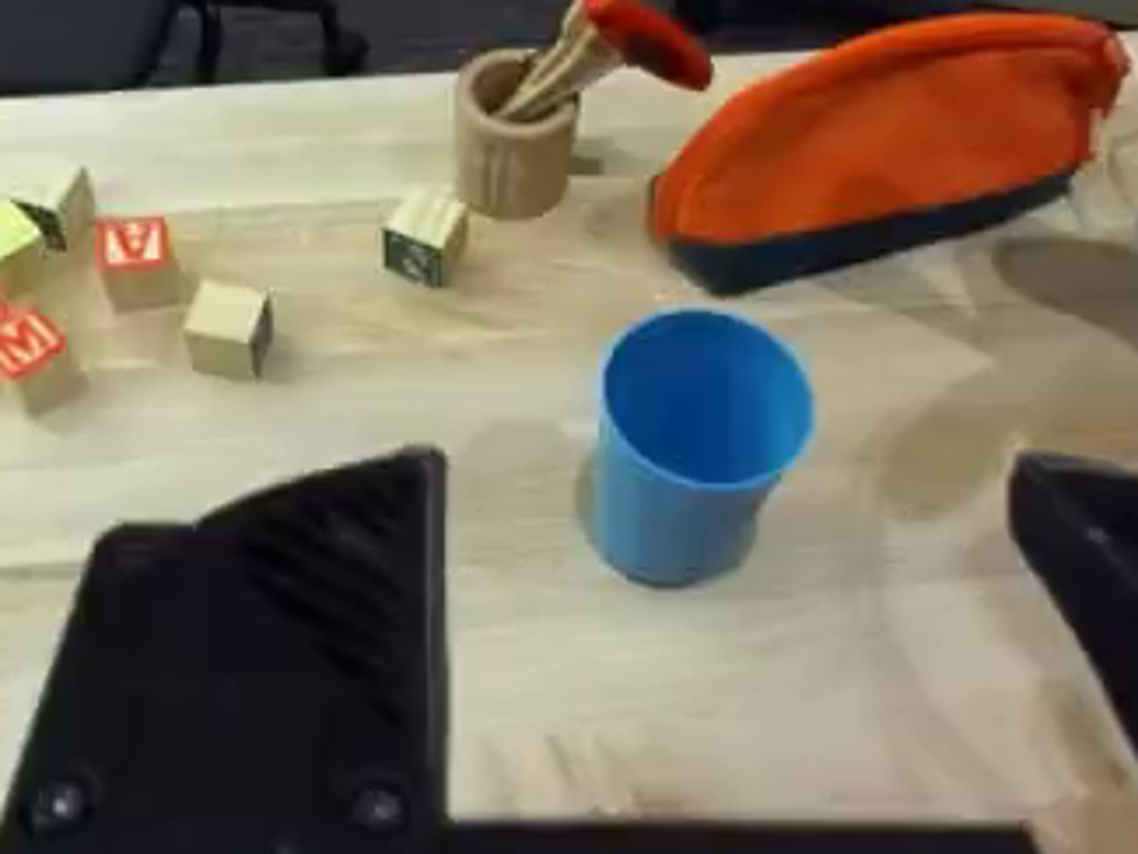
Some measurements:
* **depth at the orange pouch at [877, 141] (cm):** 58.2
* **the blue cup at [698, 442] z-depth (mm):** 520
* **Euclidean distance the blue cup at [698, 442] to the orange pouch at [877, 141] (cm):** 17.5
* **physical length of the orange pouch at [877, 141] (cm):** 23.3
